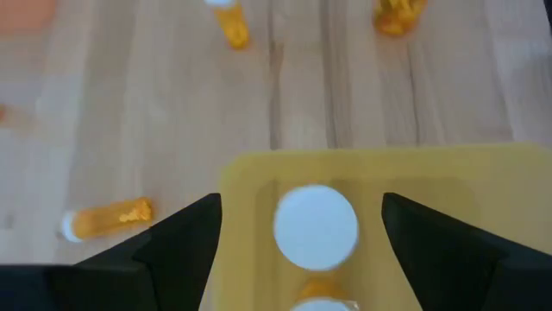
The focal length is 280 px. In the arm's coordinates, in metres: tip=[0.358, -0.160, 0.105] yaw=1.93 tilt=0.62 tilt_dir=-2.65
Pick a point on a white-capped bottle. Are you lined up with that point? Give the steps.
White-capped bottle: at (316, 226)
Spot straight below the gripper: (304, 214)
Error right in the picture ≈ 0.006 m
Error up in the picture ≈ -0.007 m
Picture right, in the arm's axes = (cos(yaw), sin(yaw)) = (cos(1.93), sin(1.93)) = (-0.352, 0.936)
Picture up, in the arm's axes = (-sin(yaw), cos(yaw)) = (-0.936, -0.352)
Move = error right × picture right + error up × picture up = 0.006 × (-0.352, 0.936) + (-0.007) × (-0.936, -0.352) = (0.004, 0.008) m
Goal = tip + move = (0.358, -0.160) + (0.004, 0.008) = (0.362, -0.152) m
Length of the move = √(0.004² + 0.008²) = 0.009 m
Lined up (within 0.02 m)? 0.009 < 0.02, so yes
